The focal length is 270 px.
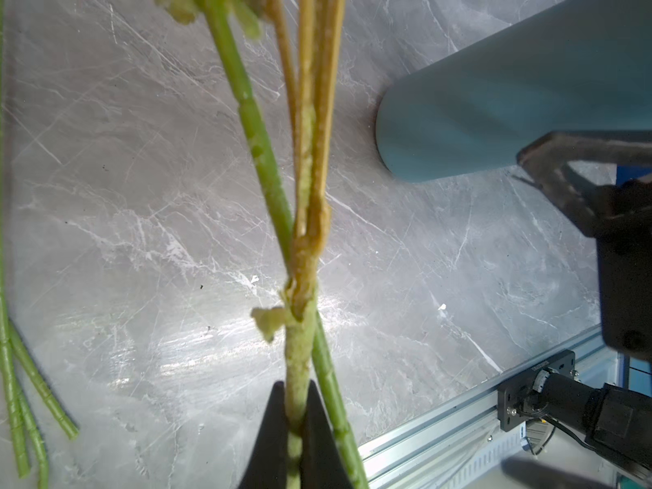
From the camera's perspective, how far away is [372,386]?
320mm

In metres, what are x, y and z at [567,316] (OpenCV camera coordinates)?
(0.414, 0.117, 0.531)

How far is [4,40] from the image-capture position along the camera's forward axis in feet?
0.47

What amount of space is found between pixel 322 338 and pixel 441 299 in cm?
31.1

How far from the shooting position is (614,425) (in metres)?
0.39

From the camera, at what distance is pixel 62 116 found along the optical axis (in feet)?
0.53

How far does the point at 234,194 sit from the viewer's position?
223 mm

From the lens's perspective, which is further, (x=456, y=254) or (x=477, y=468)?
(x=477, y=468)

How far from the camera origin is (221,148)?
21.4 cm

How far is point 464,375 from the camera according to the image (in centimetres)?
40.2

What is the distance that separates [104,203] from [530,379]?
1.969ft

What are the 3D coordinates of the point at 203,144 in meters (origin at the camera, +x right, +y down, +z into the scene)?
(-0.099, -0.075, 0.207)

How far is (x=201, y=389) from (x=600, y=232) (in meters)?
0.28

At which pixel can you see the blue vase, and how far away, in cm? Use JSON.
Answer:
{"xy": [527, 97], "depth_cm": 17.8}

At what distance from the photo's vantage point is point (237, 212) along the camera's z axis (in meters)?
0.23

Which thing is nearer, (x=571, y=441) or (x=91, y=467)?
(x=91, y=467)

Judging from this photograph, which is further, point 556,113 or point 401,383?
point 401,383

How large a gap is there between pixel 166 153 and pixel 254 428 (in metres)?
0.24
